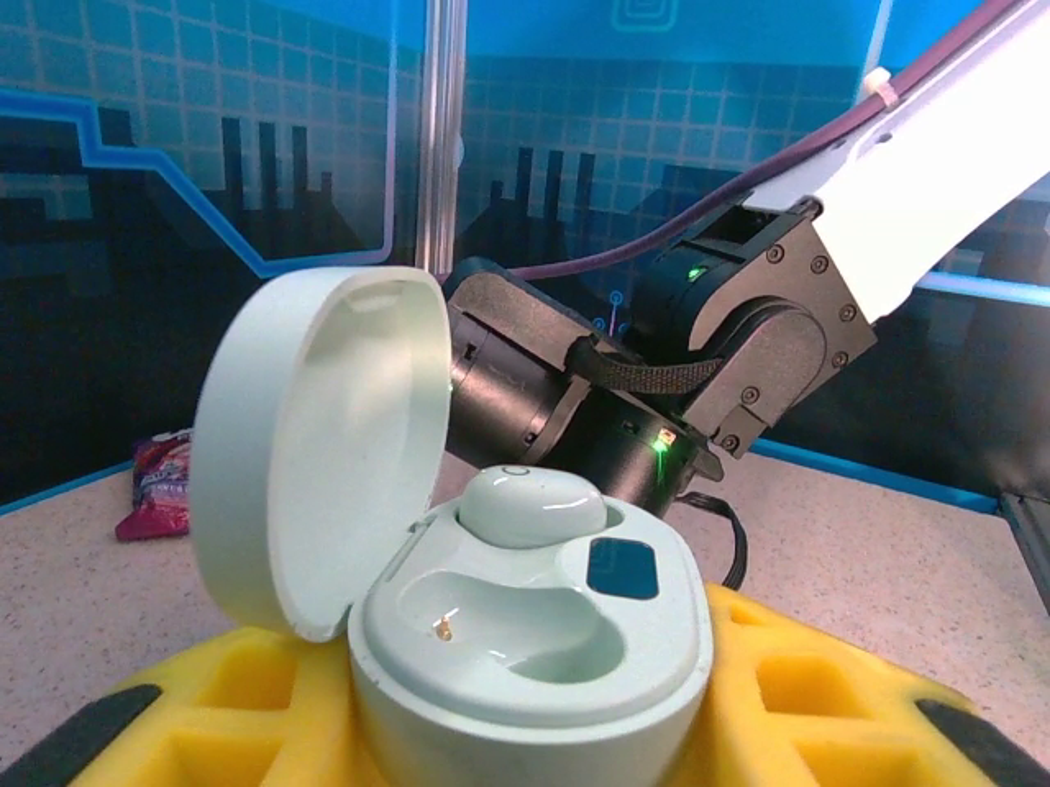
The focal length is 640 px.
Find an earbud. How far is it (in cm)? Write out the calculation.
Location: (512, 507)
Opposite edges: (460, 507), (604, 507)
Size in the image = 604 - 460 = 144 px
Actual size ≈ 2.0 cm
Depth = focal length × actual size / size in the image = 640 × 2.0 / 144 = 8.9 cm
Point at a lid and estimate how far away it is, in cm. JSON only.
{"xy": [322, 422], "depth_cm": 7.6}
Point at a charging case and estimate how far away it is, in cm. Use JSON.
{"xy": [545, 664], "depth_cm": 6.5}
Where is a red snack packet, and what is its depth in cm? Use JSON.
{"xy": [161, 458], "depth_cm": 49.7}
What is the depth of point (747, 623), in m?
0.076
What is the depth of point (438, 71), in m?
0.821
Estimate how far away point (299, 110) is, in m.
0.672
